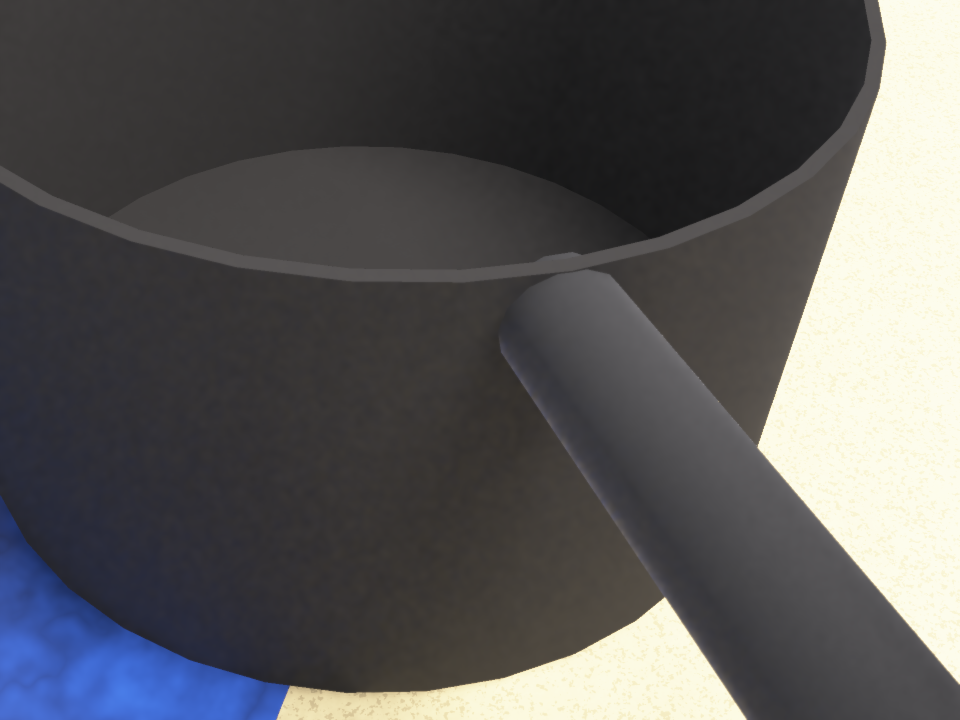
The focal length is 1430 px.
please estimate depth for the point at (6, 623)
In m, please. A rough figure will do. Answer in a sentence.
The camera is 0.30 metres from the point at (6, 623).
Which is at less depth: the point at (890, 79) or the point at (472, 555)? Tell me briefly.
Going with the point at (472, 555).
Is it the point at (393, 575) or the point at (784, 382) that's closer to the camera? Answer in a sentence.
The point at (393, 575) sits closer.
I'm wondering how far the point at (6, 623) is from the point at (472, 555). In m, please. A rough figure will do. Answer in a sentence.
I'd say 0.11 metres.
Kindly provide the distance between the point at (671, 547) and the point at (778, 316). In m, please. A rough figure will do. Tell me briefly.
Looks like 0.11 metres.
